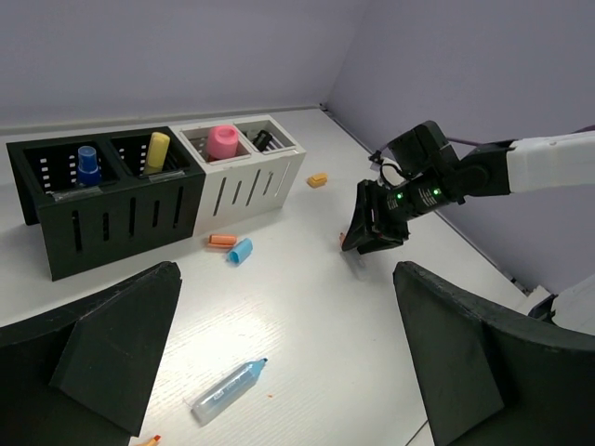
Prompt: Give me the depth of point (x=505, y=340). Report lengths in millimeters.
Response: 71 millimeters.

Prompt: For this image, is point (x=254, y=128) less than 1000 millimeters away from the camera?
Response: Yes.

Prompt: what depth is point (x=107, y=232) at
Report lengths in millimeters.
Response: 436 millimeters.

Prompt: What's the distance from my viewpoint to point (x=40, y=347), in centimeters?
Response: 7.2 centimeters.

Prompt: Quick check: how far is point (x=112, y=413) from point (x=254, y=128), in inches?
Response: 21.7 inches.

